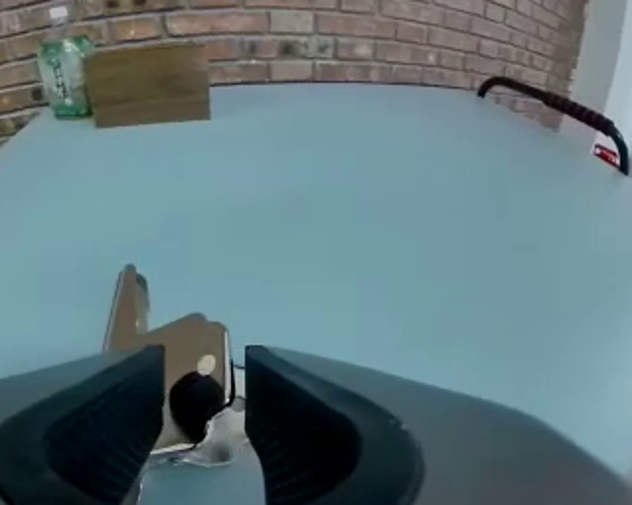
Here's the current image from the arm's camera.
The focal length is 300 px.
- As seen in the photo, which lies farther from the camera: the point at [95, 38] or the point at [275, 77]?
- The point at [275, 77].
- As seen in the photo, which lies farther from the camera: the point at [453, 217] or the point at [330, 2]?
- The point at [330, 2].
- As seen in the photo, which lies farther from the camera: the point at [320, 176] or the point at [316, 265]?
- The point at [320, 176].
- What's the camera's distance to the point at [360, 6]? I need it in cm.
- 61.1 centimeters.
- What is the direct line distance between the point at [95, 38] and the point at [320, 176]? I need it in cm.
- 56.8 centimeters.
